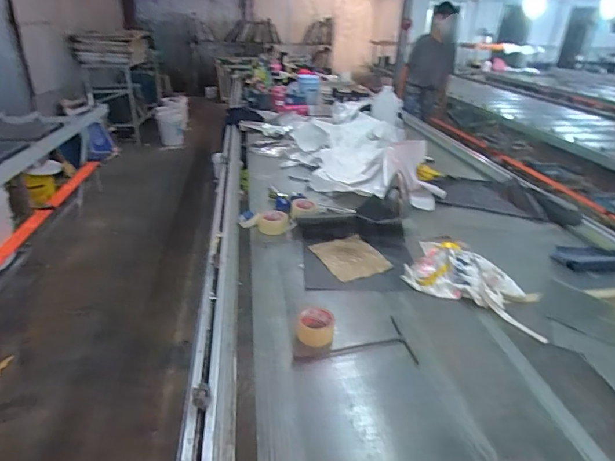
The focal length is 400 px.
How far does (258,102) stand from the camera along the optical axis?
111.07 inches

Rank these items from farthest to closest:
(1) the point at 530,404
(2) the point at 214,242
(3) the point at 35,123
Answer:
(3) the point at 35,123
(2) the point at 214,242
(1) the point at 530,404

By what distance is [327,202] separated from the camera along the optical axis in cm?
164.8

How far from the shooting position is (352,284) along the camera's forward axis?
3.865 feet

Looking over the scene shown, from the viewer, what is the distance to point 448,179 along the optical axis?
1819mm

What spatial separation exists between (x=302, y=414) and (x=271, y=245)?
661 millimetres

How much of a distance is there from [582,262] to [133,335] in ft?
6.024

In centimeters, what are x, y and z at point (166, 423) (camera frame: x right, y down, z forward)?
(-52.9, 72.0, 151.2)

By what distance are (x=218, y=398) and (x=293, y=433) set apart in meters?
0.156

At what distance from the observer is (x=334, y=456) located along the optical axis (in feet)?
2.331

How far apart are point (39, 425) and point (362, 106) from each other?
2.203 metres

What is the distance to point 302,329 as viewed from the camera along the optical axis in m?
0.961

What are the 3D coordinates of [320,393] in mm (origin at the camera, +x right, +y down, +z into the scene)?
(26, 331, 819)

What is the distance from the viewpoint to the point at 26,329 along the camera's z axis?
5.967 ft

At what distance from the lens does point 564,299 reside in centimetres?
111.0

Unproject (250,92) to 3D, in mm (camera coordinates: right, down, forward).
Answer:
(-396, -959, 2812)

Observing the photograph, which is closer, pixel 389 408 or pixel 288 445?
pixel 288 445

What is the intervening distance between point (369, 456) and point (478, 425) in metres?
0.219

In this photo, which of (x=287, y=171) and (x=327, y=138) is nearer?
(x=287, y=171)

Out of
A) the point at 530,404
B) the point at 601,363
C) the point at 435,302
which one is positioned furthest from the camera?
the point at 435,302

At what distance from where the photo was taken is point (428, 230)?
5.092 feet

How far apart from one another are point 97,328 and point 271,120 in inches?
58.98

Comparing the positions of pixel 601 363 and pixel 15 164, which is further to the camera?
pixel 15 164
